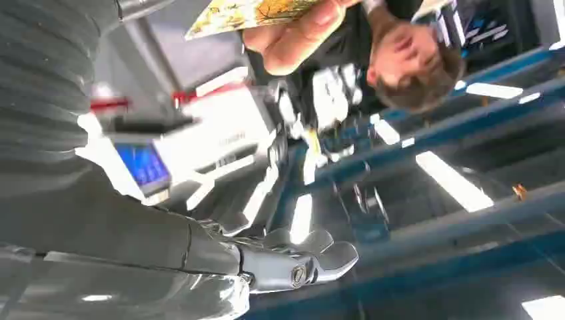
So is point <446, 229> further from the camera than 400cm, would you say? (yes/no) no
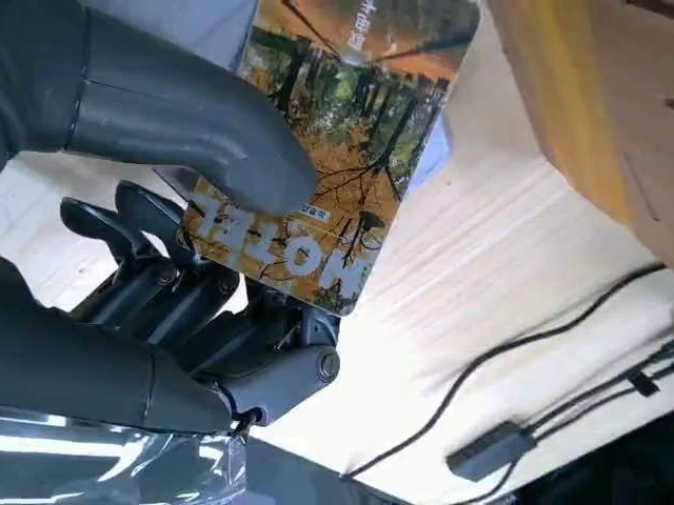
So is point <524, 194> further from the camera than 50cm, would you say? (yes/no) no
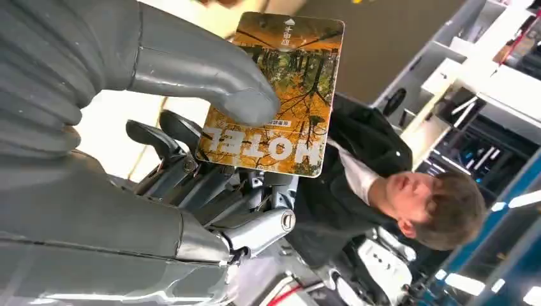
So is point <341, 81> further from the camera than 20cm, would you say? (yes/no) yes
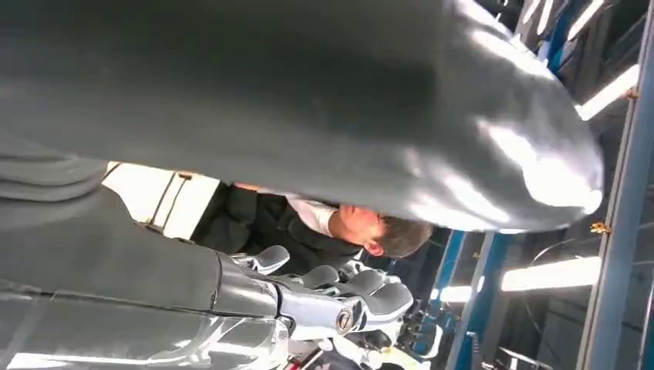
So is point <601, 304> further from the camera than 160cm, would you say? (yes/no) yes
